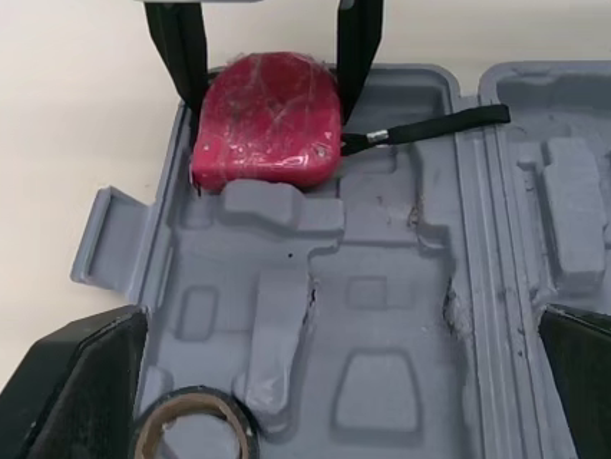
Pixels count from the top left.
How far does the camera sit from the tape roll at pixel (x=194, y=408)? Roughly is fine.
About 18 cm.
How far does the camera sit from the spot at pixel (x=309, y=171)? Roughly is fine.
About 22 cm.
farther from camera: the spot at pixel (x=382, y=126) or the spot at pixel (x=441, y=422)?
The spot at pixel (x=382, y=126).
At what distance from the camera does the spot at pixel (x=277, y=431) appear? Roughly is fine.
About 17 cm.
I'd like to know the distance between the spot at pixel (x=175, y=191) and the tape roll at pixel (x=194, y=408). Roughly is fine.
About 9 cm.
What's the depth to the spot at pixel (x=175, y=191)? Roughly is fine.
About 22 cm.
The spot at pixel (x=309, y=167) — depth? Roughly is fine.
About 22 cm.
